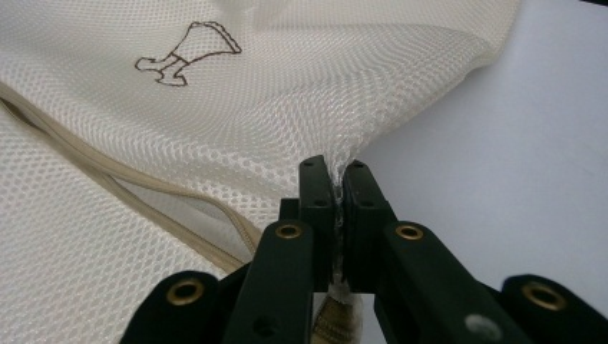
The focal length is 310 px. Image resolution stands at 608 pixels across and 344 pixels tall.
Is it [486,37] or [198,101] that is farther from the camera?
[486,37]

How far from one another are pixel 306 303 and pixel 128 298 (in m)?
0.086

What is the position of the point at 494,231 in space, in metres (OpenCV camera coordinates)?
(0.104, 0.033, 0.168)

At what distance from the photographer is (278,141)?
136 mm

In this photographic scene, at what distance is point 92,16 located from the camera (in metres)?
0.246

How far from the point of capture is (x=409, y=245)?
0.065m

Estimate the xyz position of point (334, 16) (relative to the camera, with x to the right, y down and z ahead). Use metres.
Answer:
(0.027, -0.136, 0.271)

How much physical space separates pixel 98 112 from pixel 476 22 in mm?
286

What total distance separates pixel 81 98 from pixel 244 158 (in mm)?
120

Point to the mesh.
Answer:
(215, 122)

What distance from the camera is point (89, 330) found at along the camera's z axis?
0.101 m

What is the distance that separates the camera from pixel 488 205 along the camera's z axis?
6.94 inches

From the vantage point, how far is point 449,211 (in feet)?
0.576

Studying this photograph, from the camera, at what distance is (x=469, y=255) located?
6.40 inches

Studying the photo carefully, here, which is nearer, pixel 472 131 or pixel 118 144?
pixel 118 144

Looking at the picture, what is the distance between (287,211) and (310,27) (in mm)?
215

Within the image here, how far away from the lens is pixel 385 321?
71mm

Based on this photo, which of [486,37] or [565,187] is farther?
[486,37]
